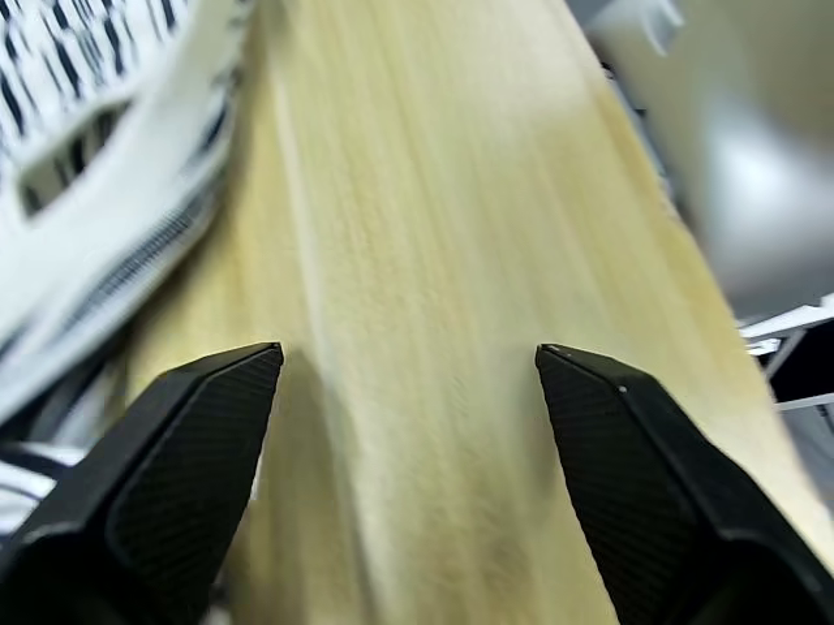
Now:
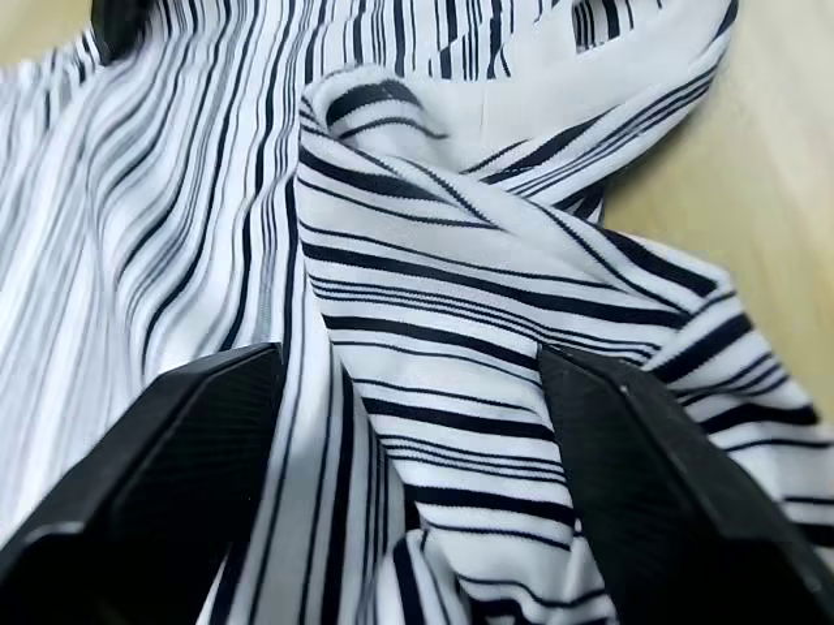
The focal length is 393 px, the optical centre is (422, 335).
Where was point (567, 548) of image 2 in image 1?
out of view
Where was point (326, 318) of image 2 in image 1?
out of view
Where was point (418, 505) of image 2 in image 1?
out of view
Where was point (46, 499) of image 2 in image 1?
on the gripper
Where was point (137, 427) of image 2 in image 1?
on the gripper
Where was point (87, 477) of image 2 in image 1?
on the gripper
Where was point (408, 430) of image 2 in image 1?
out of view
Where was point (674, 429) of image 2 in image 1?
on the gripper
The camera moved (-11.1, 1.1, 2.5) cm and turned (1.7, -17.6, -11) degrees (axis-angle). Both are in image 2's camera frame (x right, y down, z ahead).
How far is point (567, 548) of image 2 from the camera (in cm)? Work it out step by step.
Same point in image 1: out of view, so can't triangulate
Depth by eye ≈ 7.8 cm
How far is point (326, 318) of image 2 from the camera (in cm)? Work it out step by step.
Same point in image 1: out of view, so can't triangulate
Depth by eye ≈ 10.1 cm
